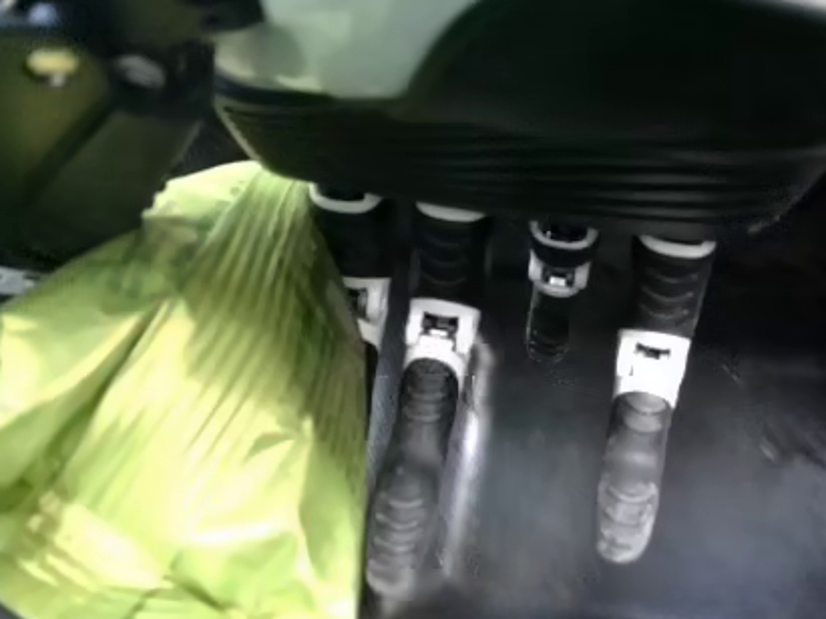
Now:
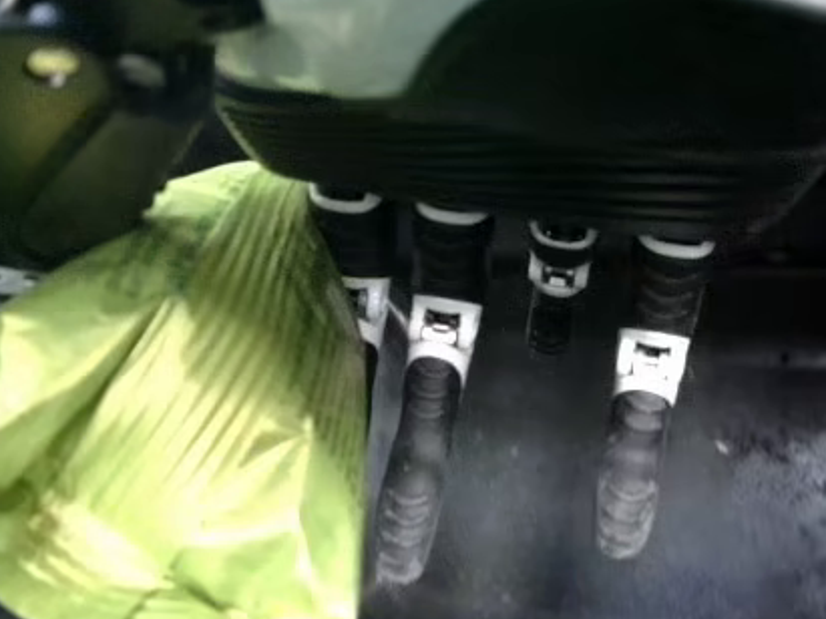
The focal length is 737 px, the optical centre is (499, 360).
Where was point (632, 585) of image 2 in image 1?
[681, 582]
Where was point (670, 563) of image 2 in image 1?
[717, 561]
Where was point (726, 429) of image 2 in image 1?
[771, 436]
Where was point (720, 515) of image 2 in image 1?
[764, 517]
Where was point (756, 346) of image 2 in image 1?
[799, 358]
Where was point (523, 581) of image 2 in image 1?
[580, 577]
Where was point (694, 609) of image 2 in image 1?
[738, 605]
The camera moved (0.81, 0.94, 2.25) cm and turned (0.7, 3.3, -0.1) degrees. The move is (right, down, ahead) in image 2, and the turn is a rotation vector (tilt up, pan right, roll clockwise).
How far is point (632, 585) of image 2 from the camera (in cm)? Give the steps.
Same point in image 1: (681, 582)
Lens distortion: too large to triangulate
Depth by eye ≈ 30.5 cm
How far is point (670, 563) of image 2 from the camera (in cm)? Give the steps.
Same point in image 1: (717, 561)
Lens distortion: too large to triangulate
Depth by eye ≈ 30.2 cm
